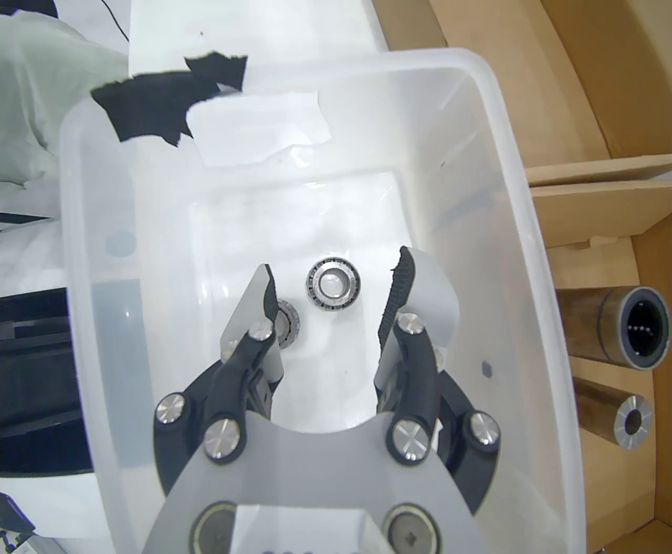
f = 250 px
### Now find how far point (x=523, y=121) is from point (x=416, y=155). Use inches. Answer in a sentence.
As the crow flies, point (x=416, y=155) to point (x=523, y=121) is 5.1 inches.

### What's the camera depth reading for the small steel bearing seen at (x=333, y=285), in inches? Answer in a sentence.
The distance from the camera to the small steel bearing seen at (x=333, y=285) is 7.4 inches.

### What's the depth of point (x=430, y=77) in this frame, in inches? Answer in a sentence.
The distance from the camera to point (x=430, y=77) is 4.6 inches.

